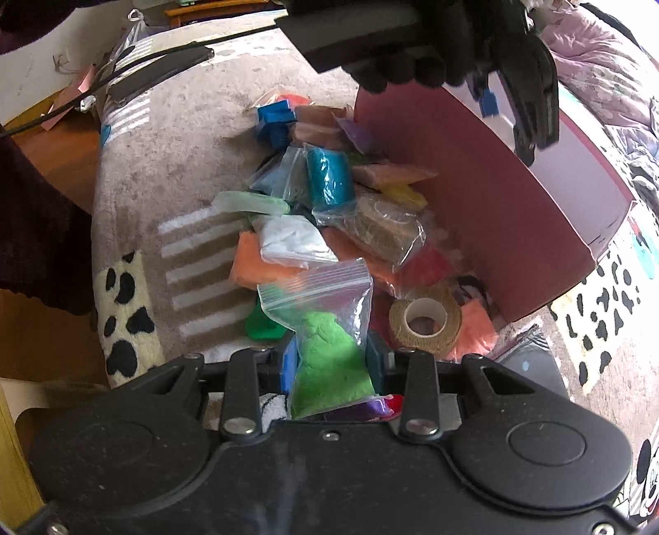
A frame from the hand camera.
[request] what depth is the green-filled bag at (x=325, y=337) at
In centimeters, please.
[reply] Depth: 13.0 centimeters.
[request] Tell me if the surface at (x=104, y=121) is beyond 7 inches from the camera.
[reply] Yep.
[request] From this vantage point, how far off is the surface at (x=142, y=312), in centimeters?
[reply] Its depth is about 19.9 centimeters.
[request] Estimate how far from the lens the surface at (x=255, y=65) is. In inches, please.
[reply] Maybe 14.0 inches.
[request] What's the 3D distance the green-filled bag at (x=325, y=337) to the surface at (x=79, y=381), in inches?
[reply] Roughly 32.2 inches in a straight line.
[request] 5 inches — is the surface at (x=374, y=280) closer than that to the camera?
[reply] Nope.
